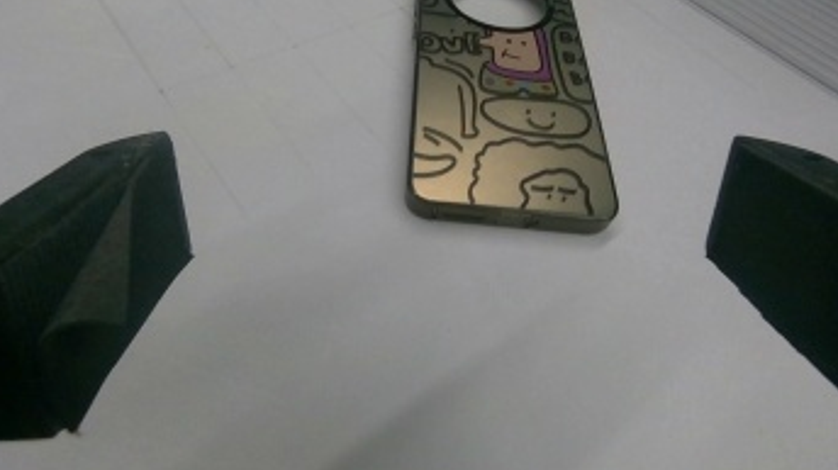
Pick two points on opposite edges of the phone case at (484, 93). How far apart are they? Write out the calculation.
Actual size ≈ 7.7 cm
Edges: (414, 91), (592, 98)
Apparent size = √((592 − 414)² + (98 − 91)²) = 178 px
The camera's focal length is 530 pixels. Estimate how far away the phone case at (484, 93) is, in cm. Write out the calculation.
Distance from the camera = focal length × actual size / apparent size = 530 × 7.7 / 178 = 22.9 cm
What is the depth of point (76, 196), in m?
0.065
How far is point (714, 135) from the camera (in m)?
0.240
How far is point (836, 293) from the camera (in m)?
0.063
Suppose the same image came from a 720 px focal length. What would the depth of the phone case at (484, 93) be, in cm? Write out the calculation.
Distance from the camera = focal length × actual size / apparent size = 720 × 7.7 / 178 = 31.1 cm
